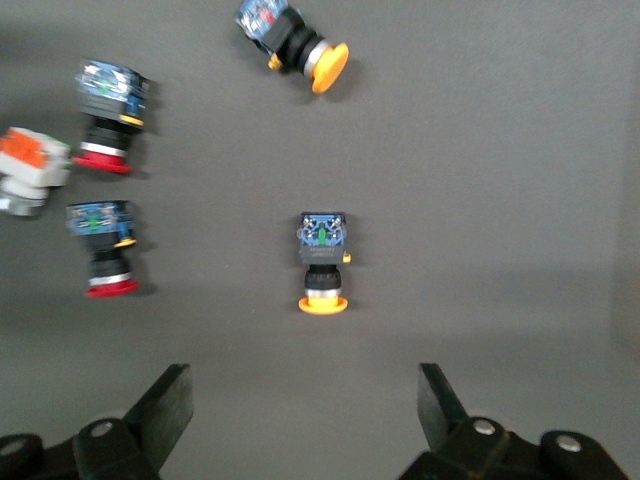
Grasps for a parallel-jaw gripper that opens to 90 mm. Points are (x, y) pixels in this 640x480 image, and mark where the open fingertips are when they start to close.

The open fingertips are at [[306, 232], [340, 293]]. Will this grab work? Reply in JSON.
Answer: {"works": false, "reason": "too_narrow"}

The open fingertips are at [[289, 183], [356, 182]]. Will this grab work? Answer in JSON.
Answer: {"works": false, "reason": "misses"}

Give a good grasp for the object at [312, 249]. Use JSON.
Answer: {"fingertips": [[291, 259], [355, 259]]}

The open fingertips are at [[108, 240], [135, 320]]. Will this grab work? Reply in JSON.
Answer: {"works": false, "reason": "finger_hits_object"}

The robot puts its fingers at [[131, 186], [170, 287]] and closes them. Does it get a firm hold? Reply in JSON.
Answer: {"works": false, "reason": "slips"}

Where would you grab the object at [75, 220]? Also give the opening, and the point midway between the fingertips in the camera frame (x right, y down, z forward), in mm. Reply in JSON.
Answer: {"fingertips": [[101, 192], [130, 295]], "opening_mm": 89, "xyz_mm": [-172, 3, 321]}

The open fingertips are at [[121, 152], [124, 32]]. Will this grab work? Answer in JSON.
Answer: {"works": false, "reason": "finger_hits_object"}

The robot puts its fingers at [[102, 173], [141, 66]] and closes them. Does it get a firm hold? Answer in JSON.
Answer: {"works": true}

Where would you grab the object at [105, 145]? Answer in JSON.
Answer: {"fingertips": [[71, 97], [165, 135]]}

